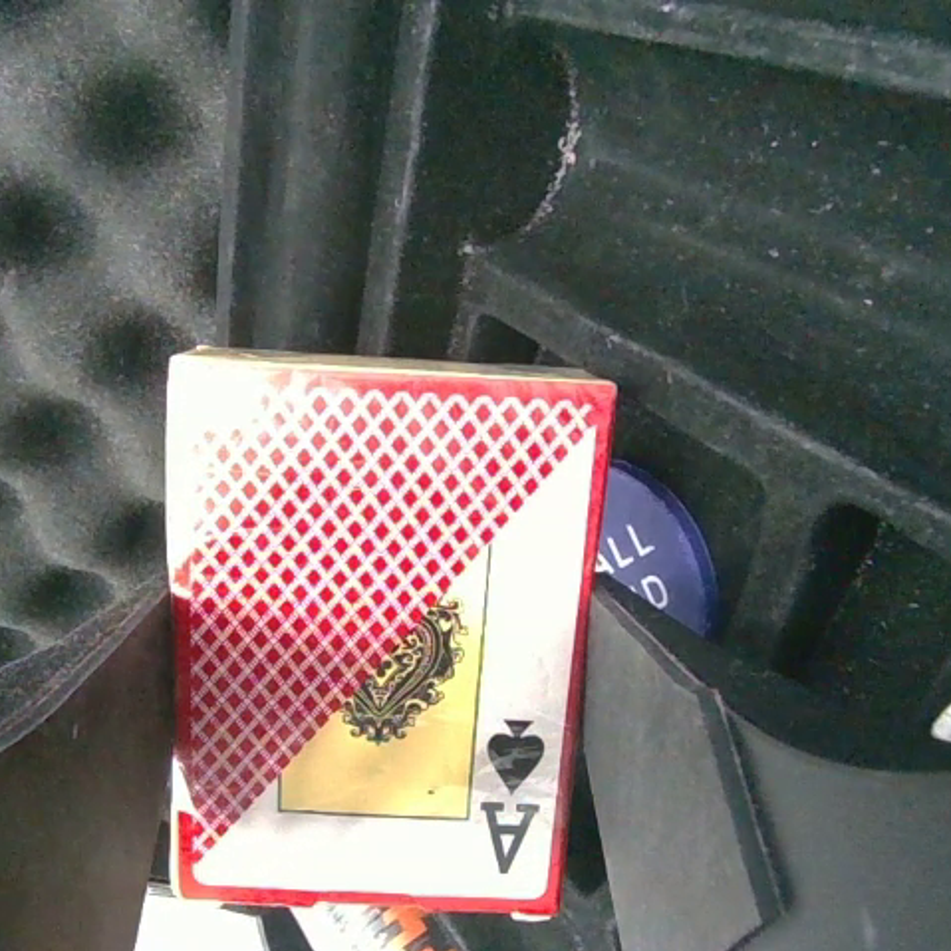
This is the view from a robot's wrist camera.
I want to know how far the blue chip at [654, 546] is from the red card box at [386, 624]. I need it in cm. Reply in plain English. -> In the real scene, the blue chip and the red card box are separated by 5.3 centimetres, point to point.
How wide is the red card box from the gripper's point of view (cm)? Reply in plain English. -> Width-wise, the red card box comes in at 6.1 centimetres.
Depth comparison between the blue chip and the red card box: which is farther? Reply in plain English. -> Out of the blue chip and the red card box, the one further from the camera is the blue chip.
